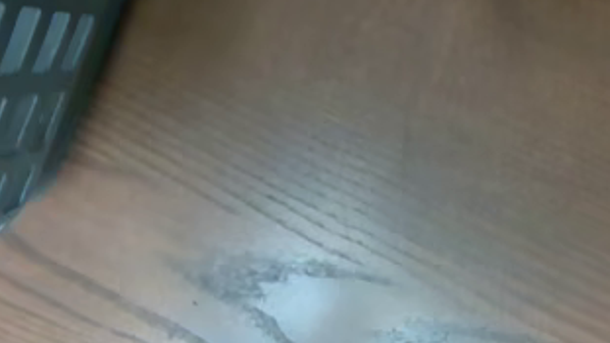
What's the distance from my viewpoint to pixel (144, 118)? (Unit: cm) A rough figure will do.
It's 36 centimetres away.
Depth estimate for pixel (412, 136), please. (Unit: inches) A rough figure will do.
It's 13 inches away.
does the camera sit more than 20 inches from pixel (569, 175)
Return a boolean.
false
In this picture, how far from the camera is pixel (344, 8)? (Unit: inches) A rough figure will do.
13 inches from the camera.
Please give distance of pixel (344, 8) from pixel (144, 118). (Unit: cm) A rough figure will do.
Somewhere around 12 centimetres.
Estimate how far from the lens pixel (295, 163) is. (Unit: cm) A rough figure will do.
Approximately 34 centimetres.
